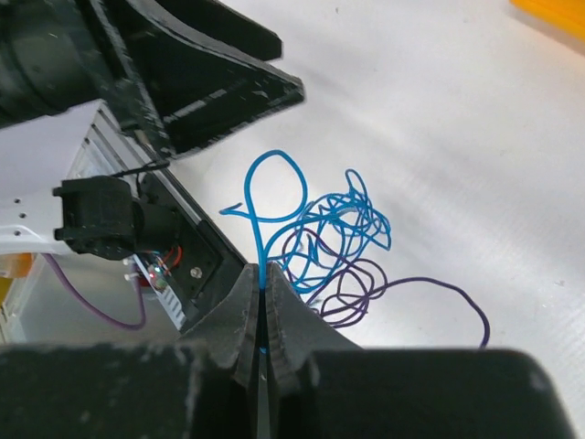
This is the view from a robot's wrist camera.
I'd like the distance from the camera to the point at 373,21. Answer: About 0.392 meters.
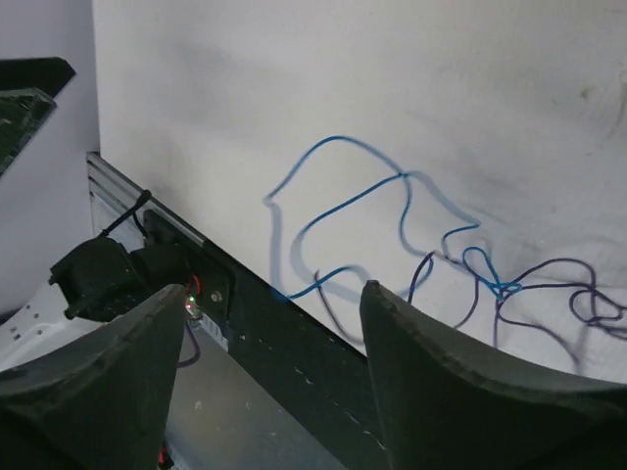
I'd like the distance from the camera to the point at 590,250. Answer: About 0.238 meters.
